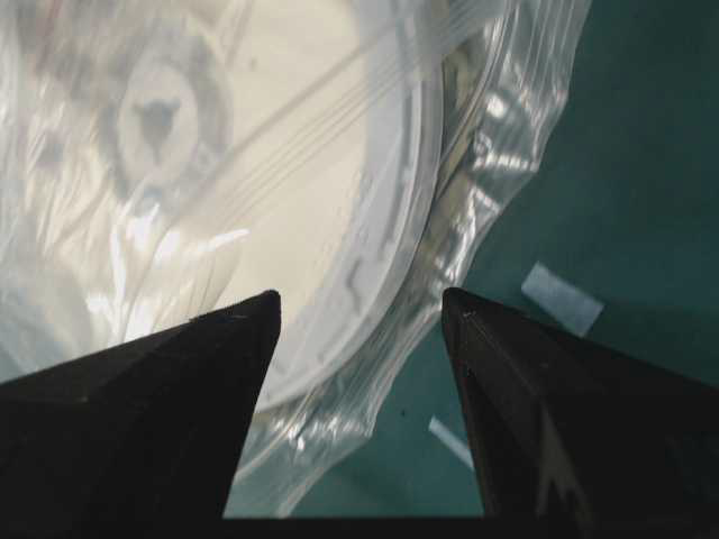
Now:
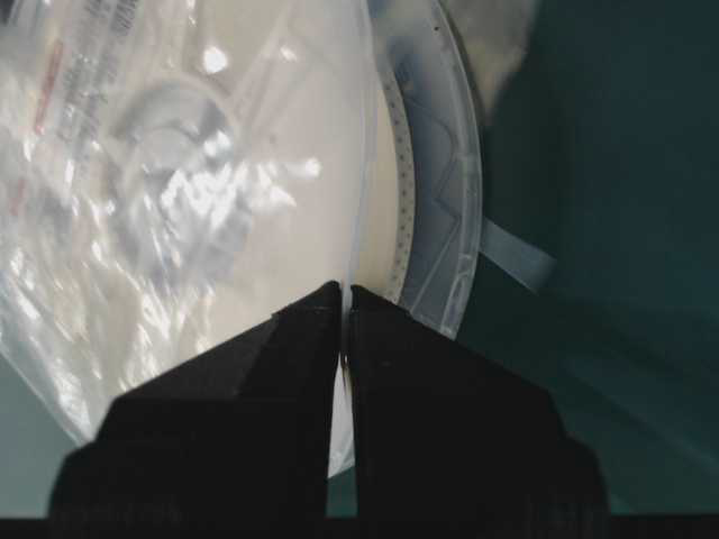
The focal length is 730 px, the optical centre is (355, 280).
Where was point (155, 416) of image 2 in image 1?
on the gripper
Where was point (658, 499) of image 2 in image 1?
out of view
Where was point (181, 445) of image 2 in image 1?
on the gripper
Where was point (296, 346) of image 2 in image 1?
on the gripper
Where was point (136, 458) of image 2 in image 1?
on the gripper
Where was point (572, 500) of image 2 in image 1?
on the gripper
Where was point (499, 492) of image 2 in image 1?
on the gripper
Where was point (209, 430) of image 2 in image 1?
on the gripper
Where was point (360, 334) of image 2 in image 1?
on the gripper
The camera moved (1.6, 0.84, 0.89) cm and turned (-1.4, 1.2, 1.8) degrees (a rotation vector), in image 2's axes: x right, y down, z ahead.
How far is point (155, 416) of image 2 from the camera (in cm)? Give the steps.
Same point in image 1: it moves with the camera, so can't triangulate
Depth by eye ≈ 8.4 cm
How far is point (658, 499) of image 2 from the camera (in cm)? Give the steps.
Same point in image 1: out of view, so can't triangulate
Depth by eye ≈ 15.0 cm
